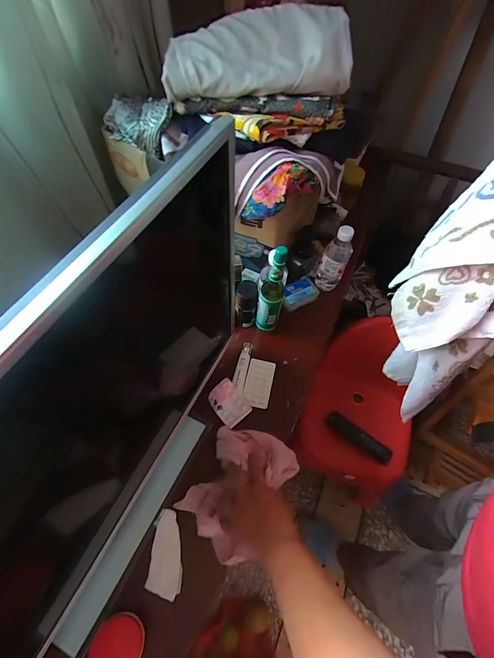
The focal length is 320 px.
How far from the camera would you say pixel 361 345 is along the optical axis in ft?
3.09

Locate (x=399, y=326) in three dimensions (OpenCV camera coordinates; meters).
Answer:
(0.207, -0.003, 0.435)

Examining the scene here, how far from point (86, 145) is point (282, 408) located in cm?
66.4

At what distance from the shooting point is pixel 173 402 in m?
0.63

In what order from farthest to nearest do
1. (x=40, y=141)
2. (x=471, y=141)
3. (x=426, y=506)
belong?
(x=471, y=141) > (x=426, y=506) > (x=40, y=141)

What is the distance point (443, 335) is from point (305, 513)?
0.93 meters

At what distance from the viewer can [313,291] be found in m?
0.76

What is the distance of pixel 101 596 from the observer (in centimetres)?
49.2

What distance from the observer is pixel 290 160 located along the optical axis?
519mm

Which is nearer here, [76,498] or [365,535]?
[76,498]

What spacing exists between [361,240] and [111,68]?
0.89 m

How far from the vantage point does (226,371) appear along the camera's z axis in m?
0.70

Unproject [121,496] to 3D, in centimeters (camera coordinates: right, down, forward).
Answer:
(-22.1, 29.3, 56.2)

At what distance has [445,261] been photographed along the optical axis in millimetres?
366

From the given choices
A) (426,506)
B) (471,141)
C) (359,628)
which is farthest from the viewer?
(471,141)

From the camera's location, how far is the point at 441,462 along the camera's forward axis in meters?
1.12

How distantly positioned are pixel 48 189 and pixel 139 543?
2.306ft

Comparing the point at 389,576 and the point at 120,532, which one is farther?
the point at 389,576

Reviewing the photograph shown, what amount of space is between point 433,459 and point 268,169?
1.14 m

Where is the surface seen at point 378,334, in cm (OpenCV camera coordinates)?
(37.3, 1.6, 90.9)

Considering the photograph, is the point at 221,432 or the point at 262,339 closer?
the point at 221,432

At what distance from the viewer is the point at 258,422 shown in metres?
0.64

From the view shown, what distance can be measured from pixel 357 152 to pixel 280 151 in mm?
1037
